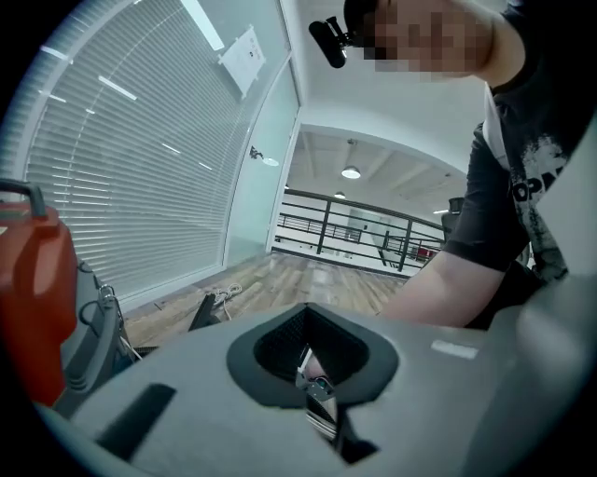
**Is the surface at (236, 156) located more distant from the camera compared to the surface at (204, 213)?**
yes

**Estimate depth: the surface at (354, 306).**
~87cm

**What's the camera's distance to the surface at (215, 307)?**
~58cm

**the depth at the surface at (263, 283)?**
~97cm

**How far off is the surface at (279, 187) from whoever took this picture?**
~185cm

**the depth at the surface at (270, 207)?**
~175cm

**How long would a straight line from the surface at (354, 306) to the surface at (236, 156) be?**
~135cm

**Distance, the surface at (263, 283) to the surface at (279, 187)?**
~134cm

